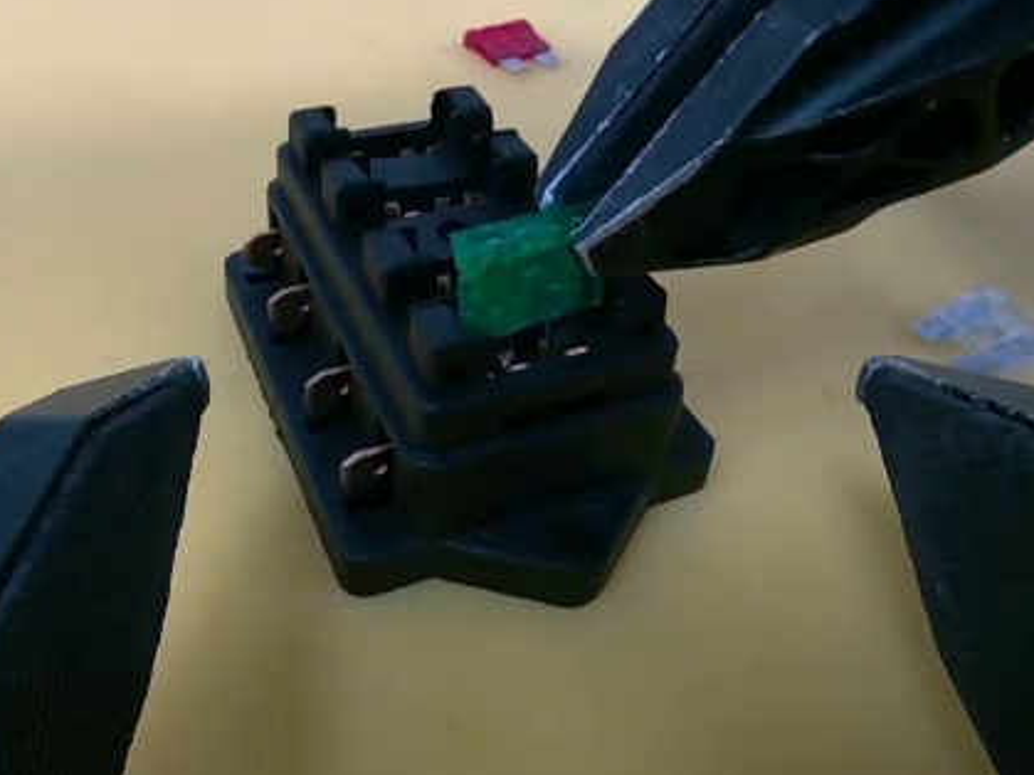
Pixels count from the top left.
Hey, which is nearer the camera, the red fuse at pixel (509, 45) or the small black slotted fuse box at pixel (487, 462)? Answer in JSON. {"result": "small black slotted fuse box"}
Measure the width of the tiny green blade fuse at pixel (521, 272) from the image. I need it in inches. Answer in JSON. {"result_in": 0.5}
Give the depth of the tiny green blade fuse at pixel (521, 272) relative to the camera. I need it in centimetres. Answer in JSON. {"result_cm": 10.3}
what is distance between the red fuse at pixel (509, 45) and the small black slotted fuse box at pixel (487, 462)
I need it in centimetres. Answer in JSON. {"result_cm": 15.2}
